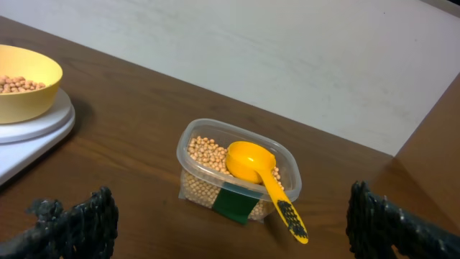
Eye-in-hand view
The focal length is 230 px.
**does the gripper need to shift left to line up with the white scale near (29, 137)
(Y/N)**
Y.

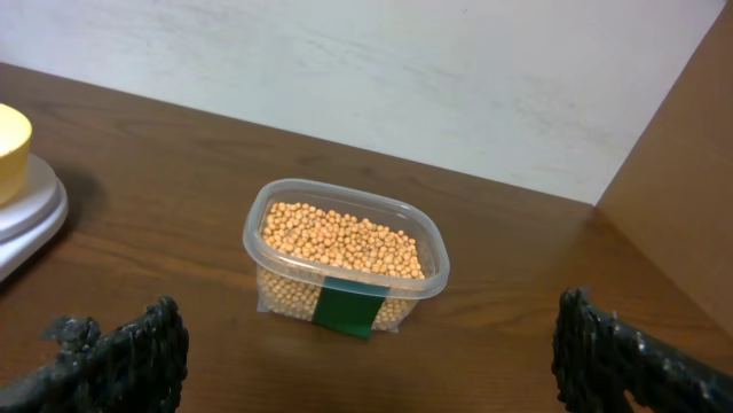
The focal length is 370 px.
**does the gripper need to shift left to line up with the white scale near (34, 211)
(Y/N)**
Y.

